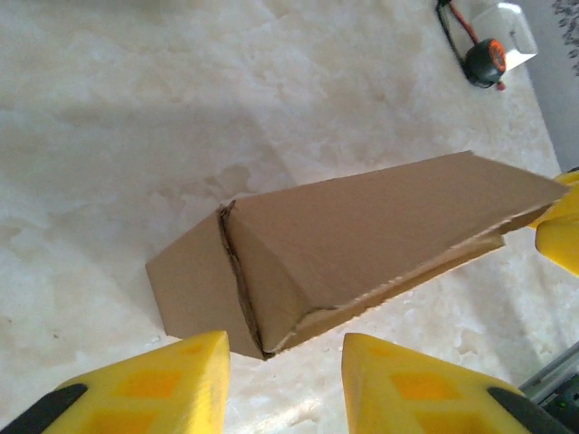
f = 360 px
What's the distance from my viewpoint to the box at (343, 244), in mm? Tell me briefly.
126 mm.

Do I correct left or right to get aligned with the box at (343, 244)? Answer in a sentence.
For the box at (343, 244), it's right.

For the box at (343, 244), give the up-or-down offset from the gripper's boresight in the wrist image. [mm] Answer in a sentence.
I'd say 9 mm up.

